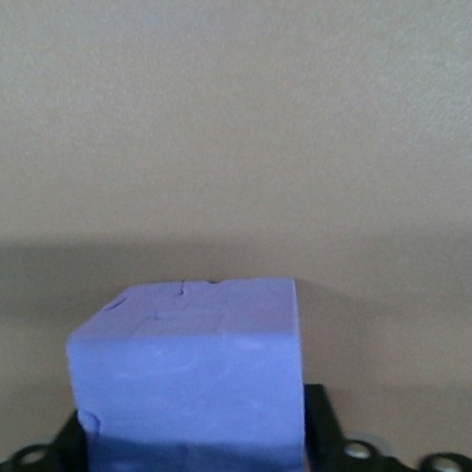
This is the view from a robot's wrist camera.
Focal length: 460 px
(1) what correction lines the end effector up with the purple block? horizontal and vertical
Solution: 0.3cm left and 3.0cm up should do it.
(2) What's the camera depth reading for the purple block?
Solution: I'd say 11.8cm.
